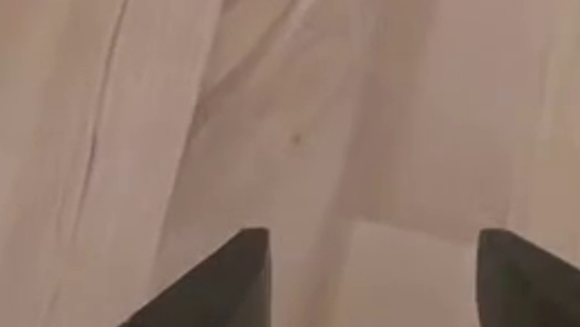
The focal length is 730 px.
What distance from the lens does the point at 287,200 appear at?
0.665 ft

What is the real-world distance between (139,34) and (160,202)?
0.164 feet

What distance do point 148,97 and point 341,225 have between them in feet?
0.218

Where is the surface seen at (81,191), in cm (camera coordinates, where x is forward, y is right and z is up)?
(20.9, -5.9, -0.8)

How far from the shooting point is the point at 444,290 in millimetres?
195

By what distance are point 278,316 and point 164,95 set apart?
71 millimetres

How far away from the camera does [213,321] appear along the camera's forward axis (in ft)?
0.241

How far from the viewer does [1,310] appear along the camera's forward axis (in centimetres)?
20.6

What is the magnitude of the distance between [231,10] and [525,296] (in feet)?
0.483

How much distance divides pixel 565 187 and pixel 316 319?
0.251ft

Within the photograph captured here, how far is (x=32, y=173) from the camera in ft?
0.691

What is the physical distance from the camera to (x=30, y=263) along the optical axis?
0.679 ft

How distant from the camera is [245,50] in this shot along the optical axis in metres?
0.210

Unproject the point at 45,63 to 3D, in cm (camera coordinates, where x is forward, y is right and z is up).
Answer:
(21.5, -7.2, 3.0)

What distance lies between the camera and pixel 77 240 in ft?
0.678

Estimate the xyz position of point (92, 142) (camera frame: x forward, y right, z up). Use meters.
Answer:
(0.210, -0.056, 0.006)

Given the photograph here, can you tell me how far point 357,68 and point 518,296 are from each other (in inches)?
4.97

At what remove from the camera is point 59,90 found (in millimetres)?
214
